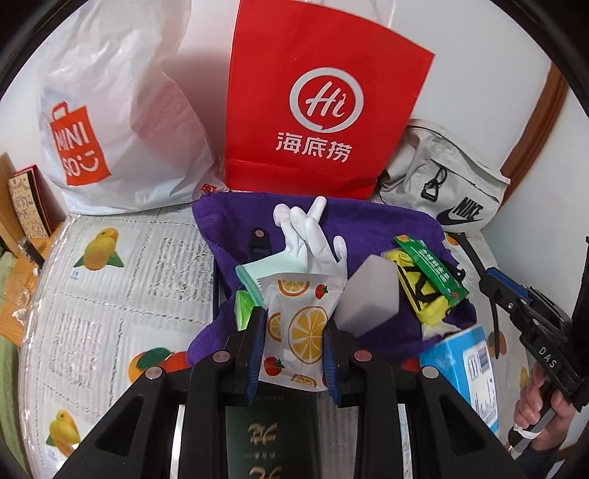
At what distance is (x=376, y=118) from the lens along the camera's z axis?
227mm

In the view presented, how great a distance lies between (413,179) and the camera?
0.320 meters

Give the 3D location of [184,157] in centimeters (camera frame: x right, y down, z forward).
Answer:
(-12.7, -11.7, 23.0)

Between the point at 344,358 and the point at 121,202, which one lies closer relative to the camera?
the point at 344,358

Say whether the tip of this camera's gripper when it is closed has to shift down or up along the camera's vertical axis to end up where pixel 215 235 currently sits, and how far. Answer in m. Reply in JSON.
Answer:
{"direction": "up", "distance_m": 0.055}

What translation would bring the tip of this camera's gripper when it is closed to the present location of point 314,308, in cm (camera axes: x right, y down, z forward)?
(1.2, -0.9, -2.1)

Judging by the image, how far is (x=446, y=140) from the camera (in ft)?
0.847

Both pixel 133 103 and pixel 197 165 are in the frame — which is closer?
pixel 133 103

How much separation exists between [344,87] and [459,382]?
0.339m

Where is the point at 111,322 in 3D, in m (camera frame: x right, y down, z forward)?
(-0.189, 0.070, 0.175)

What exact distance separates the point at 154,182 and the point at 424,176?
0.392 m

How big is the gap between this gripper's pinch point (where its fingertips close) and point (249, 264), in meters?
0.103

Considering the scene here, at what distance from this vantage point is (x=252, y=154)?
0.273 m

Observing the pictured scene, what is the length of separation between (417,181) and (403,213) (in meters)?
0.064

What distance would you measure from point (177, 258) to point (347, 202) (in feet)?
0.753

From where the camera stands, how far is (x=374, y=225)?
32.5 centimetres

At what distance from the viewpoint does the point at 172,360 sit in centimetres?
17.5

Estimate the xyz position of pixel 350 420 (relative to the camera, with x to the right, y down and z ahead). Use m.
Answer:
(0.059, 0.164, 0.176)

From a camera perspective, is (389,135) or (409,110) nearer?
(409,110)

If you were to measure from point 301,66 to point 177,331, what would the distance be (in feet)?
0.983

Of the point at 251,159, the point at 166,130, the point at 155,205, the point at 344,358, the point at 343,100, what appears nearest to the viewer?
the point at 344,358

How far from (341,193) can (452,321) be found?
9.74 inches

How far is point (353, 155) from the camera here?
0.272 metres

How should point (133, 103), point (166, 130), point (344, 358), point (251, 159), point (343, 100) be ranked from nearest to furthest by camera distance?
point (344, 358) → point (133, 103) → point (166, 130) → point (343, 100) → point (251, 159)

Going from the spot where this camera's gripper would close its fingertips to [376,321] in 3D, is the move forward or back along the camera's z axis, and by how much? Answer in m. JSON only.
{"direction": "forward", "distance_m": 0.047}

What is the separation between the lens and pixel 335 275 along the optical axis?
24.8 cm

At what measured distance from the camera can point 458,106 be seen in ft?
0.965
